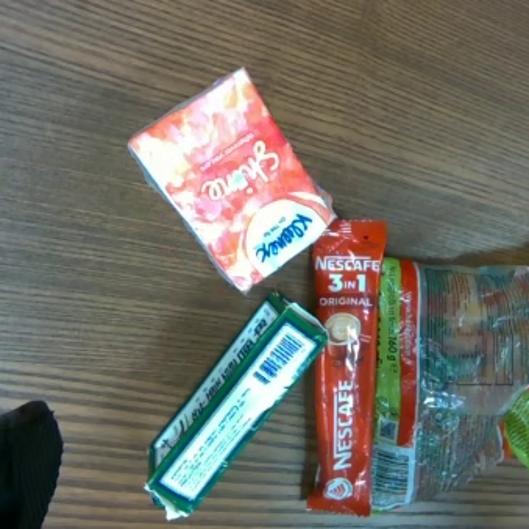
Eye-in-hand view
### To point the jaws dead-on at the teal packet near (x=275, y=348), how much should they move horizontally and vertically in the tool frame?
left: 16mm; down: 57mm

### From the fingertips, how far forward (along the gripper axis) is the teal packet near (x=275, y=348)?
100mm

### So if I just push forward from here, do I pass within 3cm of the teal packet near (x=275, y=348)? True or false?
false

